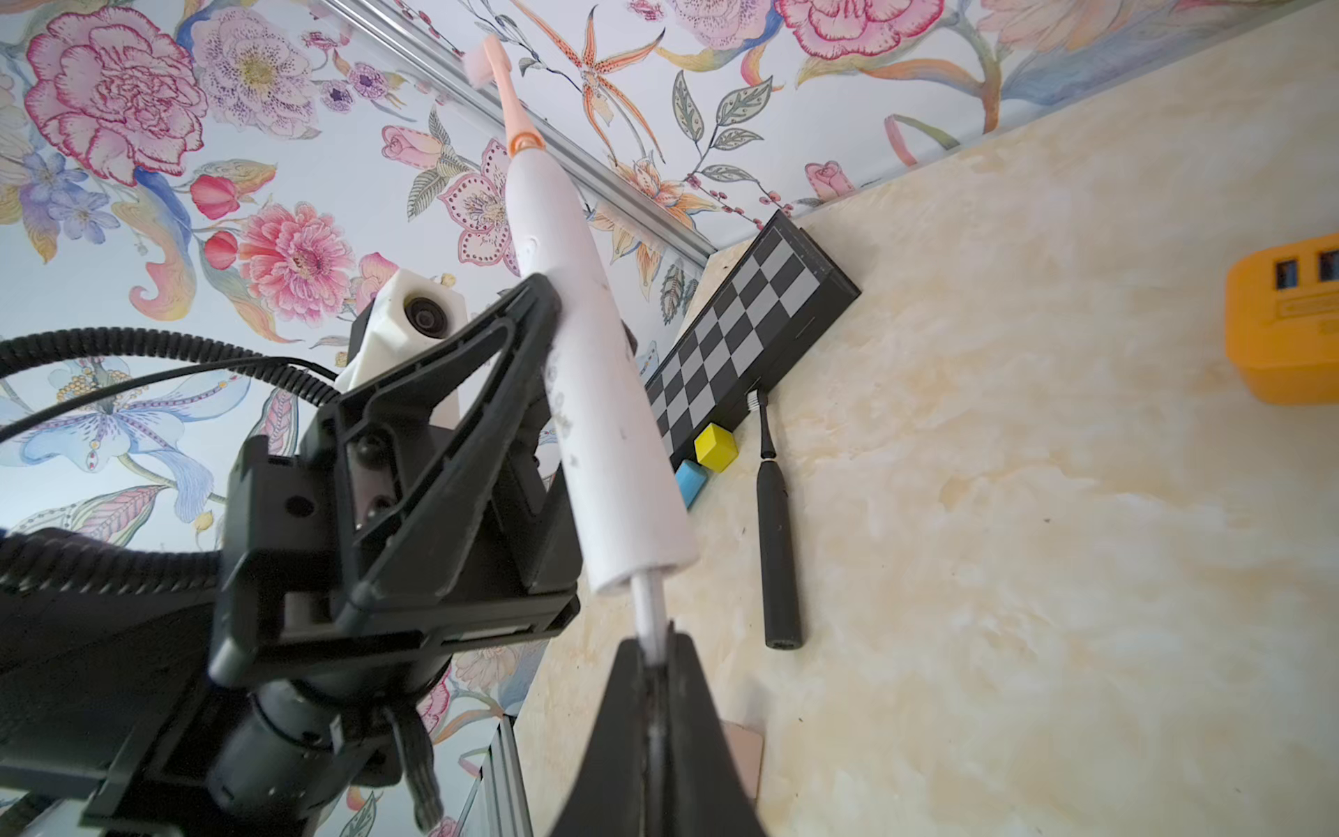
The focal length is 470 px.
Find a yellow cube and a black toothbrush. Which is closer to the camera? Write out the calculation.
Yellow cube: pixel (718, 451), depth ~ 45.2 cm
Black toothbrush: pixel (783, 635), depth ~ 30.4 cm
Compare the depths: 30.4 < 45.2
Answer: black toothbrush
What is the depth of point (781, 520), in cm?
35.1
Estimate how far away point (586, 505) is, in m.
0.09
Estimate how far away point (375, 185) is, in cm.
60.6
